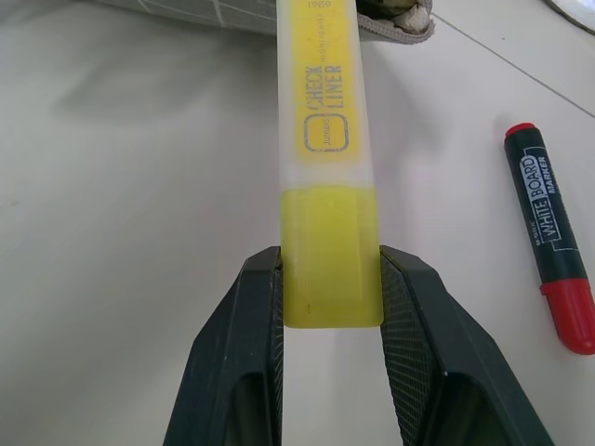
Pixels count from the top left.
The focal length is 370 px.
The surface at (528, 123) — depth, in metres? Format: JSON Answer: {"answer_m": 0.207}
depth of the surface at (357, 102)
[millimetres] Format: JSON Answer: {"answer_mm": 100}
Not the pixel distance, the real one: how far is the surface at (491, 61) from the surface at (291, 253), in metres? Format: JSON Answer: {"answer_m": 0.236}
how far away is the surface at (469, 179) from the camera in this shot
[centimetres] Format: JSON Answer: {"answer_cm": 20.2}
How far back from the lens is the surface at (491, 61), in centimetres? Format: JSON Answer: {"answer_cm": 24.5}
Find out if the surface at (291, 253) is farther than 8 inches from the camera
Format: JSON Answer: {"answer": false}
